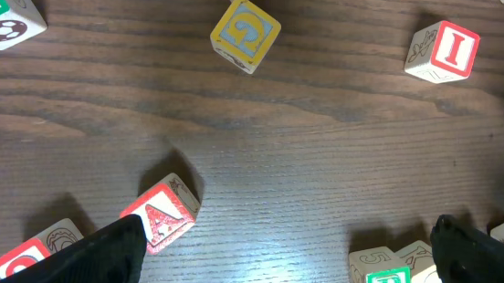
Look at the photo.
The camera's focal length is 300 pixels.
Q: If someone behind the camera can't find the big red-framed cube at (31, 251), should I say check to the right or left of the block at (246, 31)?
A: left
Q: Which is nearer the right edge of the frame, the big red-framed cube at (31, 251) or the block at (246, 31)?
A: the block
